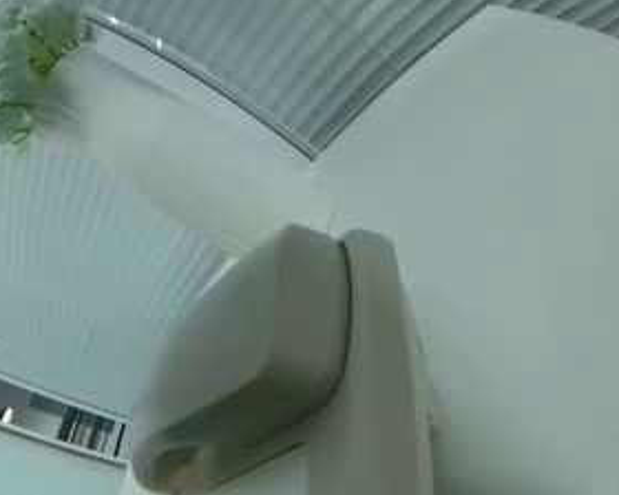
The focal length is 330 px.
Query: Is the point at x=204, y=162 nearer the camera than the point at x=237, y=290 is? Return a boolean.
Result: false
Query: Is distance camera to the point at x=511, y=487 smaller than 4 cm? Return a boolean.
Result: false
Query: Depth estimate for the point at x=593, y=153, please.
Result: The distance between the camera and the point at x=593, y=153 comes out to 11.6 cm.
Query: How far would I have to move to get from the point at x=237, y=290 to the point at x=204, y=162 in a straight line?
Result: The real-world distance between the point at x=237, y=290 and the point at x=204, y=162 is approximately 14.9 cm.
Query: i need the depth for the point at x=390, y=432
Result: The camera sees the point at x=390, y=432 at a depth of 6.8 cm.
